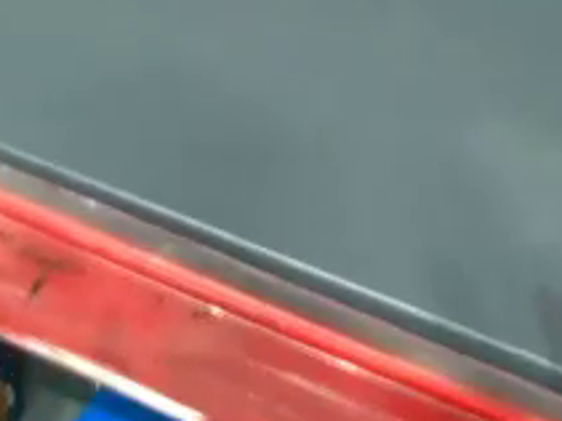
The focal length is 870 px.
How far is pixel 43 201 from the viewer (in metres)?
0.173

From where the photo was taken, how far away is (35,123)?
0.189 metres

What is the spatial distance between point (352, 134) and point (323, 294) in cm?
4.0

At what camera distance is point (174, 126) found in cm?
19.1

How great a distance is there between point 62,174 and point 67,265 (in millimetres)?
20

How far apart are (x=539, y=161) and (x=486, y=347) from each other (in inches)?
2.03

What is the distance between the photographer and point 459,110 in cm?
19.9

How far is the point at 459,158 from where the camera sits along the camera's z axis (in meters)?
0.191

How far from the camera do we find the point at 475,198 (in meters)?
0.185

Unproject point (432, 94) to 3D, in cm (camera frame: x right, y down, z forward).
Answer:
(3.4, -2.7, 20.1)

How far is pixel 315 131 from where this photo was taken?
19.2 centimetres

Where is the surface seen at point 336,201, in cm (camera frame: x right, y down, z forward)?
(1.1, -0.2, 18.2)

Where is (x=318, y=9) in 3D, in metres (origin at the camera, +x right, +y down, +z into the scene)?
(0.009, -0.050, 0.217)

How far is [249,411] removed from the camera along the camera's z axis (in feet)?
0.575

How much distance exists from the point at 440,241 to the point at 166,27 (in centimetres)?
8.4

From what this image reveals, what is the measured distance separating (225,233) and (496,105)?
71 mm

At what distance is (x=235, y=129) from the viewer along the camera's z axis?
191 mm

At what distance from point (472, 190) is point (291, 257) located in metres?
0.042
